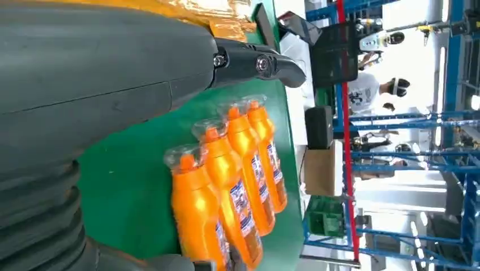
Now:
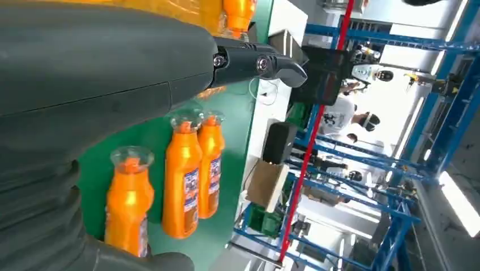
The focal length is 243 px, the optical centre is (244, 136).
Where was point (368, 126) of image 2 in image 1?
[398, 91]
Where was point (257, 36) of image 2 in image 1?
[268, 19]
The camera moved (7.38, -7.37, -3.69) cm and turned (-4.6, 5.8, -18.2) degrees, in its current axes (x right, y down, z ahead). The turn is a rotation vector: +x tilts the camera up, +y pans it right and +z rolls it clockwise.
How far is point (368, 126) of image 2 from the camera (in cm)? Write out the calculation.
Match in image 1: (398, 91)
Lens distortion: small
Without the rotation = (398, 91) rotated by (4.6, -5.8, 18.2) degrees = (376, 119)
Parallax in x = 376 - 368 = 8 px, too small to triangulate
Depth ≈ 267.3 cm
